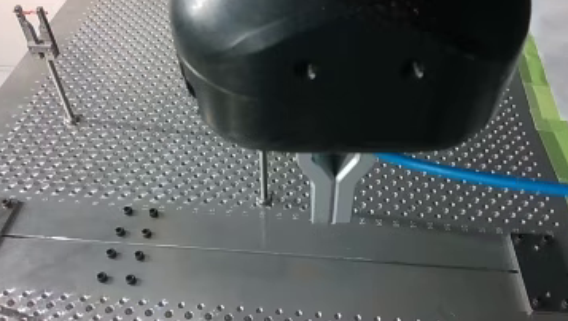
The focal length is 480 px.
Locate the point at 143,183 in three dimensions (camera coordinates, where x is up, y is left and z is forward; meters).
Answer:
(-0.029, 0.175, 0.609)

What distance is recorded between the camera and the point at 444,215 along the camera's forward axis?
0.58m

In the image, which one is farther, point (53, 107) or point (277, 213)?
point (53, 107)

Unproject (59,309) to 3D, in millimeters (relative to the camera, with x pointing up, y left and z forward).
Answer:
(-150, 226, 486)

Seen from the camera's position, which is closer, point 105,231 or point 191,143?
point 105,231

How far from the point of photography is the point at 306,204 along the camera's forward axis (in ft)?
1.93

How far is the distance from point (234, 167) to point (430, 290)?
0.28 meters

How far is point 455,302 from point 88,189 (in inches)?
17.59

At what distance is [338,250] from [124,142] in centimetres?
32.6

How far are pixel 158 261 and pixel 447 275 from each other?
31.6 cm

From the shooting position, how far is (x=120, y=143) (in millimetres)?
659

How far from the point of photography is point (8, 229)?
1.819 feet

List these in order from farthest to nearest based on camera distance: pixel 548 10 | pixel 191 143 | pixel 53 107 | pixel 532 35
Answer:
1. pixel 548 10
2. pixel 532 35
3. pixel 53 107
4. pixel 191 143

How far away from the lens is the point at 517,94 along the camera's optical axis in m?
0.75

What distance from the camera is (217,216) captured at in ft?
1.88

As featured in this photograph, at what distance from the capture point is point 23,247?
0.54 m

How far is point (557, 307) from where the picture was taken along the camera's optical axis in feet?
1.62

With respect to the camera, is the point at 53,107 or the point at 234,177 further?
the point at 53,107

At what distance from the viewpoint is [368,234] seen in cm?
55.7

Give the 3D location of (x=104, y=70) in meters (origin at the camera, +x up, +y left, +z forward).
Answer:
(0.140, 0.280, 0.773)

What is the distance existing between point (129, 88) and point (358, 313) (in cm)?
48.2

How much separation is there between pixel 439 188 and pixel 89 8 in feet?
2.29

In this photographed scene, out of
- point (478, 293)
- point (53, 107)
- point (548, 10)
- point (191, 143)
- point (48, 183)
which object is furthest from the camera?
point (548, 10)
